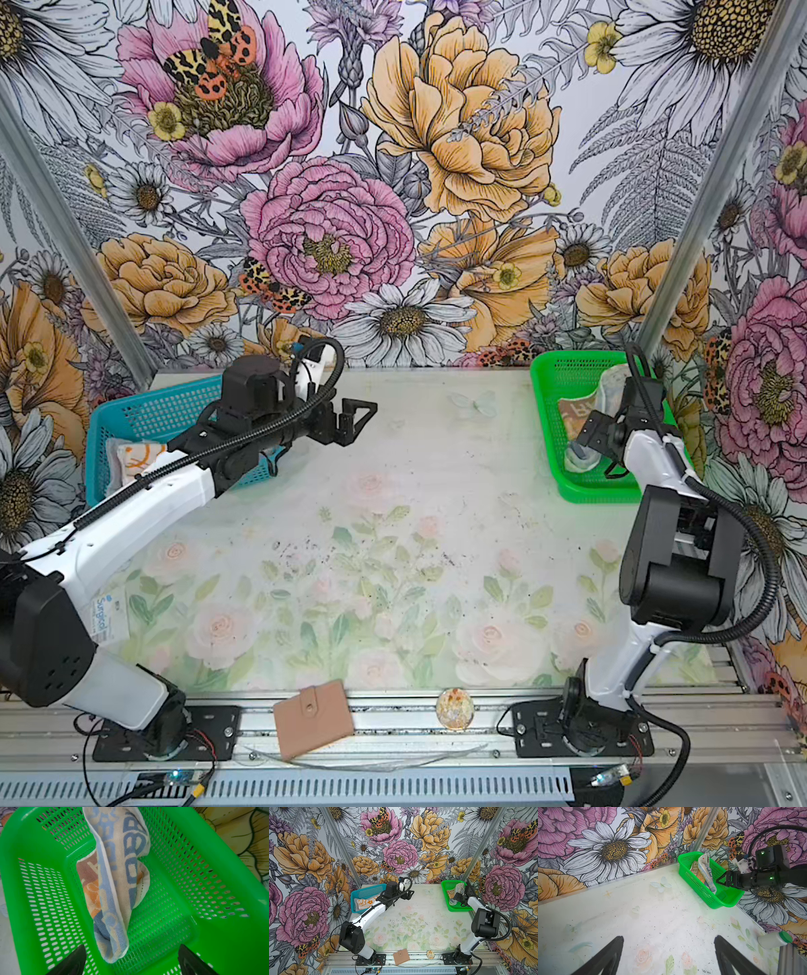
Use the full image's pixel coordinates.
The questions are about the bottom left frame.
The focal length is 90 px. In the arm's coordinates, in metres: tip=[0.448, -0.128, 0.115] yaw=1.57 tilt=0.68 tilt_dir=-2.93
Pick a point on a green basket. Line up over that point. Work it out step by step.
Green basket: at (189, 894)
Spot straight below the gripper: (139, 932)
Gap right in the picture ≈ 0.092 m
Gap up in the picture ≈ 0.065 m
Picture right, in the arm's axes = (cos(yaw), sin(yaw)) = (cos(1.57), sin(1.57)) = (0.001, 1.000)
Picture up, in the arm's axes = (-sin(yaw), cos(yaw)) = (-1.000, 0.001)
Move = gap right × picture right + gap up × picture up = 0.092 × (0.001, 1.000) + 0.065 × (-1.000, 0.001) = (-0.065, 0.092) m
Target = tip + move = (0.448, -0.128) + (-0.065, 0.092) = (0.383, -0.036) m
Distance to move = √((-0.065)² + 0.092²) = 0.113 m
Lined up already (within 0.02 m)? 0.113 ≥ 0.02, so no
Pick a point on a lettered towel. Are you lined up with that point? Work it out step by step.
Lettered towel: at (116, 882)
Spot straight below the gripper: (139, 932)
Gap right in the picture ≈ -0.028 m
Gap up in the picture ≈ 0.078 m
Picture right, in the arm's axes = (cos(yaw), sin(yaw)) = (cos(1.57), sin(1.57)) = (0.001, 1.000)
Picture up, in the arm's axes = (-sin(yaw), cos(yaw)) = (-1.000, 0.001)
Move = gap right × picture right + gap up × picture up = -0.028 × (0.001, 1.000) + 0.078 × (-1.000, 0.001) = (-0.078, -0.028) m
Target = tip + move = (0.448, -0.128) + (-0.078, -0.028) = (0.370, -0.156) m
Distance to move = √((-0.078)² + (-0.028)²) = 0.083 m
Lined up (within 0.02 m)? 0.083 ≥ 0.02, so no
